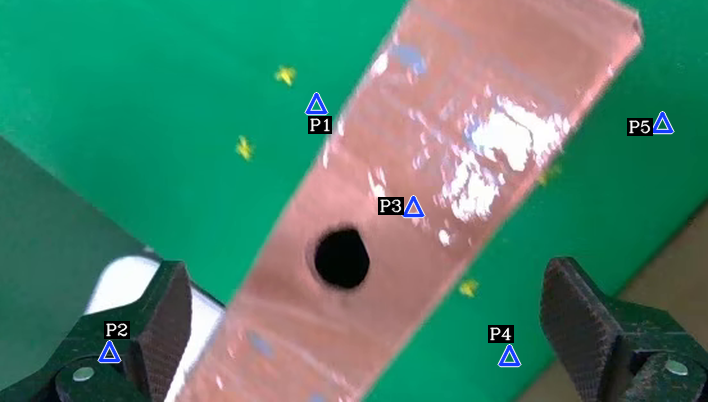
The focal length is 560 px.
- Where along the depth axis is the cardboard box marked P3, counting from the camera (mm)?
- 149 mm
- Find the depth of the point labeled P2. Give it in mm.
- 106 mm
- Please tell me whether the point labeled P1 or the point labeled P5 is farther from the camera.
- the point labeled P1
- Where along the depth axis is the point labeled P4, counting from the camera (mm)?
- 386 mm
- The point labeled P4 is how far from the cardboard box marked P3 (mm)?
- 275 mm
